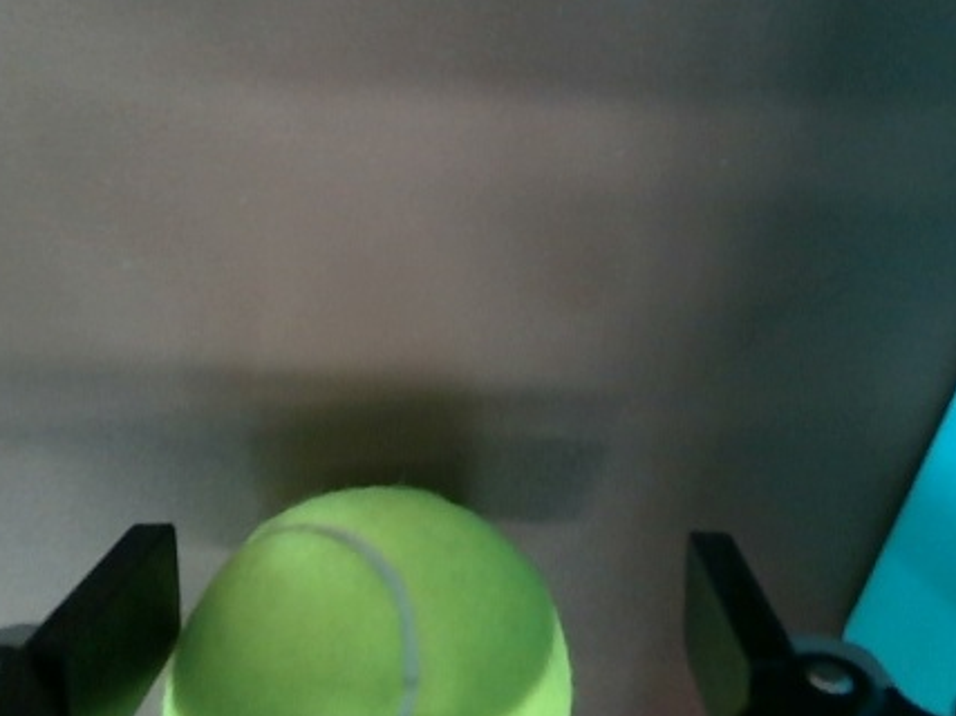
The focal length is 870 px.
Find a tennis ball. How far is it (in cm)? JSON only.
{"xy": [379, 632], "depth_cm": 12.4}
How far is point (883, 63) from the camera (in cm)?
13.6
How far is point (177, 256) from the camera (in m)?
0.136
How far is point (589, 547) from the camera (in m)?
0.180
